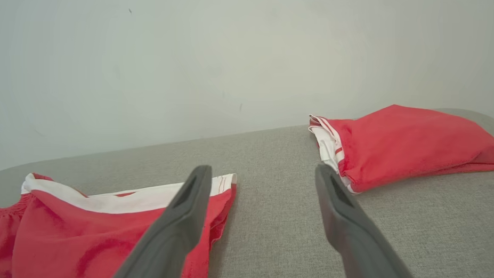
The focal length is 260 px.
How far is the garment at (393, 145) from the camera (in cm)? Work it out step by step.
Physical span ~ 18.2 cm
Edges: (320, 155), (489, 134)
Apparent span = sqrt((489 - 320)**2 + (155 - 134)**2) = 170 px
Depth = focal length * physical span / apparent span = 260 * 18.2 / 170 = 27.8 cm
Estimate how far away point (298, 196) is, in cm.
28.0
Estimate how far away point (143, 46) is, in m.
0.538
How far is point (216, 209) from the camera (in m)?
0.248
